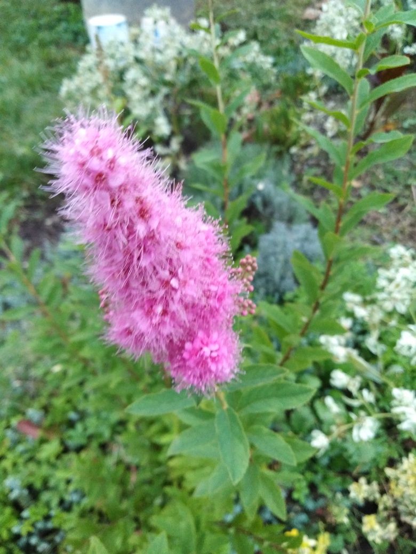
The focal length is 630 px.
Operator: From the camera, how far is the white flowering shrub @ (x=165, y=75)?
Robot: The white flowering shrub @ (x=165, y=75) is at a depth of 223 cm.
